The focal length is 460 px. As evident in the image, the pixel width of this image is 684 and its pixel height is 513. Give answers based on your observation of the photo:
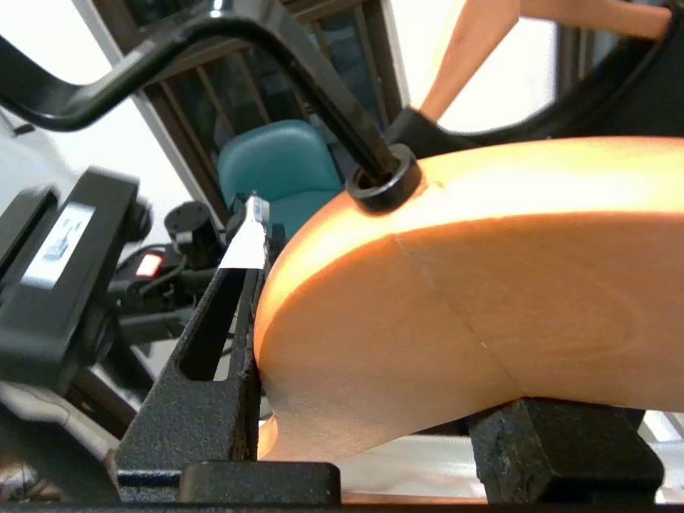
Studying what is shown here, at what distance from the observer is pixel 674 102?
363mm

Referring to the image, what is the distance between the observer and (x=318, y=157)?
1.561 m

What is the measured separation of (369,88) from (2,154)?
1194 millimetres

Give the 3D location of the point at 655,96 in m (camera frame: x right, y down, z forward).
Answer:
(0.238, -0.122, 0.358)

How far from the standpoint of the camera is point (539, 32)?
4.640 feet

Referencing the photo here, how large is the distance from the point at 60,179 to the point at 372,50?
1136mm

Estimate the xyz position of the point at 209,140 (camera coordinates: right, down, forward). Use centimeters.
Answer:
(-47.9, -42.4, 164.4)

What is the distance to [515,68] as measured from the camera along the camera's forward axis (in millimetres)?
1521

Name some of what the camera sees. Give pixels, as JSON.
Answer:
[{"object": "wooden hanger", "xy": [522, 285]}]

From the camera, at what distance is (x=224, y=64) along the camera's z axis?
4.899ft

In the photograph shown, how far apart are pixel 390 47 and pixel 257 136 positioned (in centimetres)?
55.7

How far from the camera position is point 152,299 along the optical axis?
548mm

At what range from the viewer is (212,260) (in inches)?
20.84

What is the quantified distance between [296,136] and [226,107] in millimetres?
288

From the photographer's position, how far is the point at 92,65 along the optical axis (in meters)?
1.333
